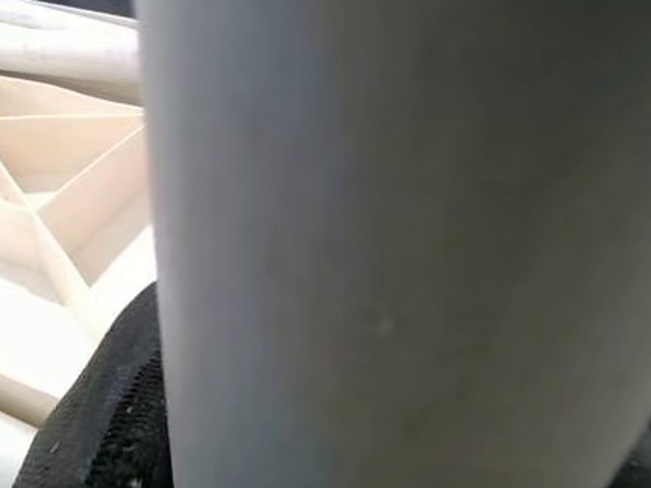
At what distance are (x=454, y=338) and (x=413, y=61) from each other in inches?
0.91

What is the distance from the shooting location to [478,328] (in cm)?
5.1

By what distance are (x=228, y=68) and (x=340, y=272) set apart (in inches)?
0.70

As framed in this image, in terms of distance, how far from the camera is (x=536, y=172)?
45mm

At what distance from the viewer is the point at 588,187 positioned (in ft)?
0.150

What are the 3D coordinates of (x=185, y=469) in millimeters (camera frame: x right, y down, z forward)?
(-13, 21, 57)

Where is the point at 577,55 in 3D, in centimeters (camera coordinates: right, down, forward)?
(1.6, -1.2, 4.1)

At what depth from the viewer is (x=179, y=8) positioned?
44mm

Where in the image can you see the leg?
(421,208)

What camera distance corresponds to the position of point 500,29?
0.130ft

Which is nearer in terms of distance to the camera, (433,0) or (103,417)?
(433,0)

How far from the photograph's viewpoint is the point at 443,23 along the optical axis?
0.039 m

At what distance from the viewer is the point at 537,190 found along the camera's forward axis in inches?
1.79

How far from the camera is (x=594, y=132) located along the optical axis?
0.143 feet
